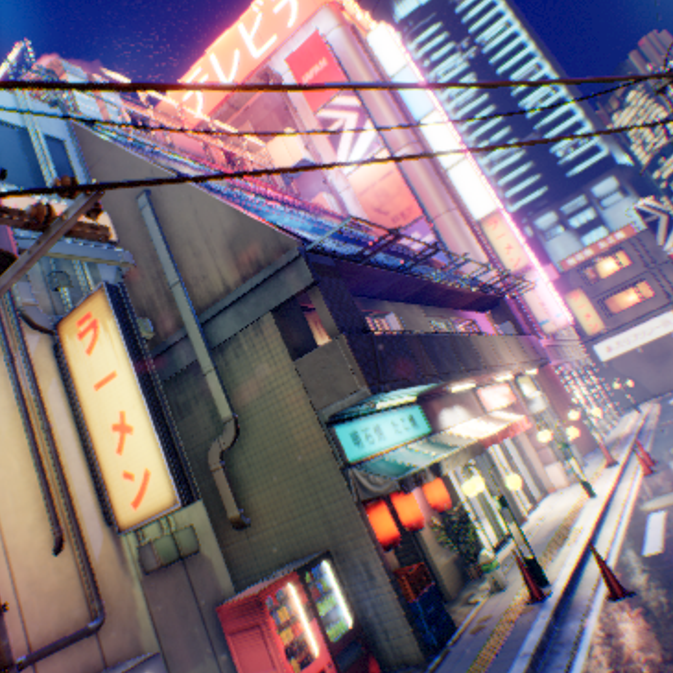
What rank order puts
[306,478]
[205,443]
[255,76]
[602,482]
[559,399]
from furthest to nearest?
[255,76]
[559,399]
[602,482]
[205,443]
[306,478]

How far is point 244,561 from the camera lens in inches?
467

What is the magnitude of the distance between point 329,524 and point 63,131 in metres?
9.63

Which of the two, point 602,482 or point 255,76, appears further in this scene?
point 255,76

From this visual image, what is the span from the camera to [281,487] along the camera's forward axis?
11455 mm

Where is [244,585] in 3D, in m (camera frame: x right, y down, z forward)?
(-1.91, 4.96, 11.85)

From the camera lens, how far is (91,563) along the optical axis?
759 cm

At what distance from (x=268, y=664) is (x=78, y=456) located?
163 inches

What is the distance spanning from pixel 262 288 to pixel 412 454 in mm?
4701

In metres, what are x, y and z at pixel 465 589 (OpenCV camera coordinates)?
(2.69, 5.49, 13.73)

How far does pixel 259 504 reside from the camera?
1169cm

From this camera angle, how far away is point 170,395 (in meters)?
12.8

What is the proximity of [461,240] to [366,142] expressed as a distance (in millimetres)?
7661

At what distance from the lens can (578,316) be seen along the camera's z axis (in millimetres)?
43586

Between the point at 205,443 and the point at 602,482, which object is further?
the point at 602,482

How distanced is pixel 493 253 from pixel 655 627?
88.4 ft

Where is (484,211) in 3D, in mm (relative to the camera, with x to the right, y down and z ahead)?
(7639, -6804, 32947)

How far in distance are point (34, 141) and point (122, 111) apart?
10.7 metres

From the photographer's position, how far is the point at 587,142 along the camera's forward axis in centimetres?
7902

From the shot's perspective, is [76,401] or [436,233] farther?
[436,233]

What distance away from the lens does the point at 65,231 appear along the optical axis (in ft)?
12.5

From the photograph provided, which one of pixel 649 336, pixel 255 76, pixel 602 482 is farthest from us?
pixel 649 336

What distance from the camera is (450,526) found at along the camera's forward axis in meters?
14.6
